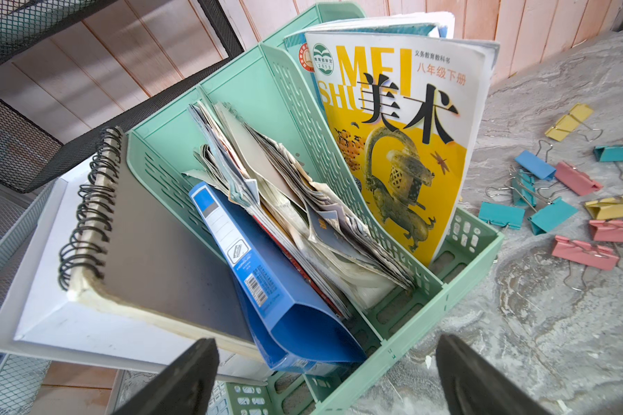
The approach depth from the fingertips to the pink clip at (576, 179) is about 23.9 cm.
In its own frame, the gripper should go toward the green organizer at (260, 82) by 7.8 cm left and 9.2 cm up.
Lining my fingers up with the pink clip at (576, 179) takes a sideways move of 34.0 cm right.
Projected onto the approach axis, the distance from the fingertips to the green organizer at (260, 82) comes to 24.6 cm.
